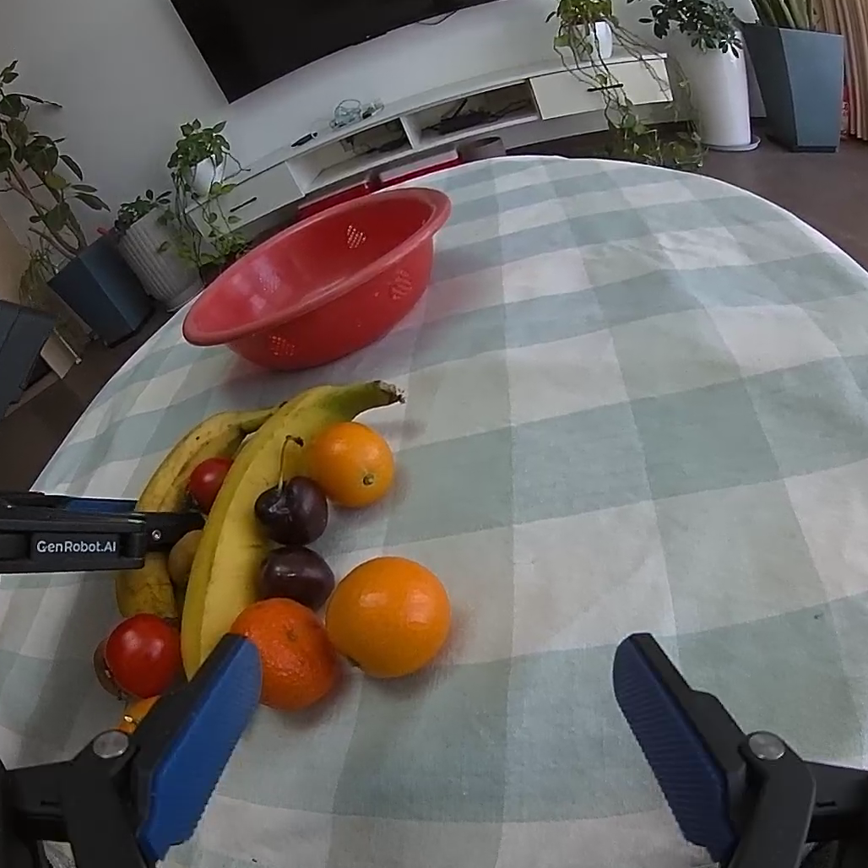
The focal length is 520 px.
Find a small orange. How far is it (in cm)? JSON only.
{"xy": [349, 458], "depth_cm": 20.7}
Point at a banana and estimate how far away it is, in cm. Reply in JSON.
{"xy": [223, 583], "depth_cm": 18.7}
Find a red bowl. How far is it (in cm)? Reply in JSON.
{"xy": [265, 301], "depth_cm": 37.6}
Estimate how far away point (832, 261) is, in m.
0.219
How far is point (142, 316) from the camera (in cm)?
223.9
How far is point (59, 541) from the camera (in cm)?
15.2
